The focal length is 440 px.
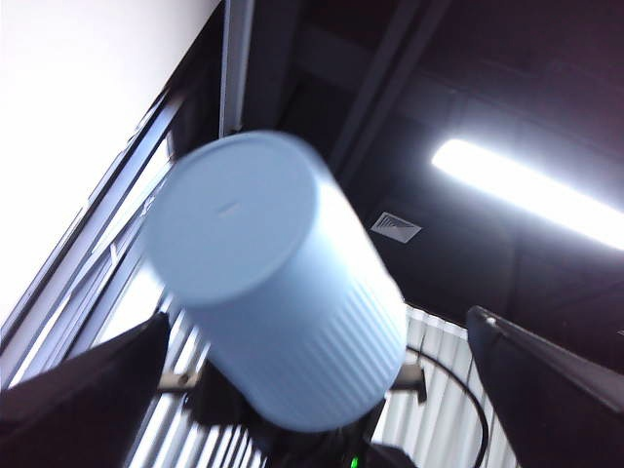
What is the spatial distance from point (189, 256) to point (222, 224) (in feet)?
0.048

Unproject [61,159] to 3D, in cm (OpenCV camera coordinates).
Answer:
(-67.1, -19.6, 116.1)

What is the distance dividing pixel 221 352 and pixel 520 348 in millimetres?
96

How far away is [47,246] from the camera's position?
127.0 cm

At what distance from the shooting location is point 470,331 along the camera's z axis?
0.132 m

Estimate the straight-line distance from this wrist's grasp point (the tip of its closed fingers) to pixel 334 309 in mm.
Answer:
17

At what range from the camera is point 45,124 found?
1038 millimetres

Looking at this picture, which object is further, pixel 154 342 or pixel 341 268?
pixel 341 268

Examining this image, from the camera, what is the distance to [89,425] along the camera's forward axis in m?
0.093

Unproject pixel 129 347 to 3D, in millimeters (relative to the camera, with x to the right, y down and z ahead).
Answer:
(-46, 27, 107)

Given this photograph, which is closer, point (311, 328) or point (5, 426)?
point (5, 426)

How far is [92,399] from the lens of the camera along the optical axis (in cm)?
9.3

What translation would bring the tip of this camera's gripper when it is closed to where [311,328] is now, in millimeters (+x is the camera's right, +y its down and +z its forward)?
(-2, 4, 14)

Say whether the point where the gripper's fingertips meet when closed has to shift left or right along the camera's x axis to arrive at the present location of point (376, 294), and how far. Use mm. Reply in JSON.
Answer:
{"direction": "right", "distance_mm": 22}

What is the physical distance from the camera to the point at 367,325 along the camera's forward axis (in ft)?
0.528

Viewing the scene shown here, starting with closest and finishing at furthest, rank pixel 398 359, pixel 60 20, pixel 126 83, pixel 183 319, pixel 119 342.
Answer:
1. pixel 119 342
2. pixel 183 319
3. pixel 398 359
4. pixel 60 20
5. pixel 126 83

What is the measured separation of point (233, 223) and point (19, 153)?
3.543 feet

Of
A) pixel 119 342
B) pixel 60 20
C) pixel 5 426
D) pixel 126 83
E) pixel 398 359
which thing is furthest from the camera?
pixel 126 83

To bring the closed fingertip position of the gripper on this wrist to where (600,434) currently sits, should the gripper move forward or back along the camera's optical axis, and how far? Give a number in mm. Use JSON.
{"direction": "back", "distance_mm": 52}

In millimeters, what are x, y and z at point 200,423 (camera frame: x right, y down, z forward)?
(-69, 110, 258)

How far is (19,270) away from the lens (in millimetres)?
1199

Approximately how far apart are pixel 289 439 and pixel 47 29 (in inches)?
40.46

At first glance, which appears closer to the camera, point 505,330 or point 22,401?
point 22,401

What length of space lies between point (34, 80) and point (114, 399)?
3.522 feet

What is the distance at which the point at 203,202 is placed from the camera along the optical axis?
0.497ft

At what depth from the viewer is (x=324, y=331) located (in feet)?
0.491

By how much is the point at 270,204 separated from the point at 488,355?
0.256 ft
